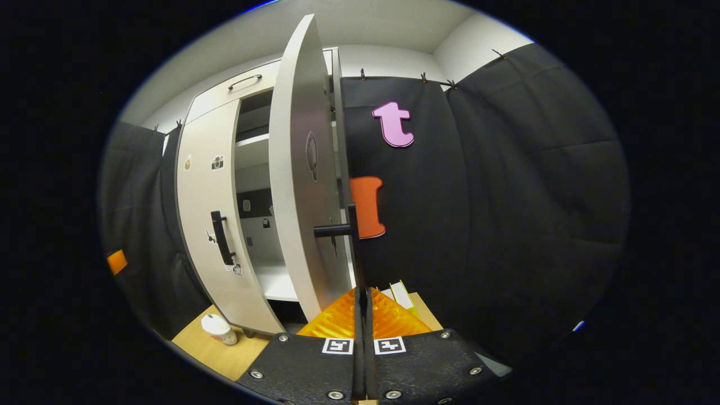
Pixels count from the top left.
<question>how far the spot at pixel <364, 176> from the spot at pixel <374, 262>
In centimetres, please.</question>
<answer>33</answer>
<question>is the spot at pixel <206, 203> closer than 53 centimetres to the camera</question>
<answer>Yep</answer>
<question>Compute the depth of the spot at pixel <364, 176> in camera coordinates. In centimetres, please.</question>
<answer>56</answer>
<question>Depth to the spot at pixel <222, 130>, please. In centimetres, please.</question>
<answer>22</answer>
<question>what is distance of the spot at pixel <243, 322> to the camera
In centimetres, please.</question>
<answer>29</answer>
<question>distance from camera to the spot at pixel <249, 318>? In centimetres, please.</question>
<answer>29</answer>
